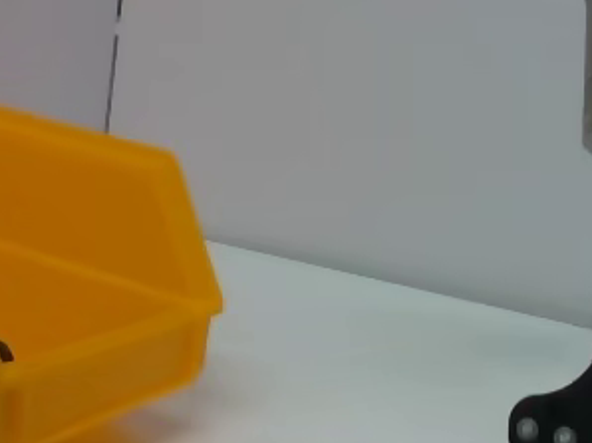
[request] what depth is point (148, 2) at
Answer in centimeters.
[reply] ~87.8 centimeters.
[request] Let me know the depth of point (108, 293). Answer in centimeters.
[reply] ~54.2 centimeters.
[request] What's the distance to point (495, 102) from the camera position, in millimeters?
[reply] ~819 millimeters.
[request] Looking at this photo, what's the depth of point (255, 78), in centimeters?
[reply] ~86.6 centimeters.
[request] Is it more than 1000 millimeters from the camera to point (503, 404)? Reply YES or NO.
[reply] NO.
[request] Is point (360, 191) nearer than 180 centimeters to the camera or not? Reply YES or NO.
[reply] YES.
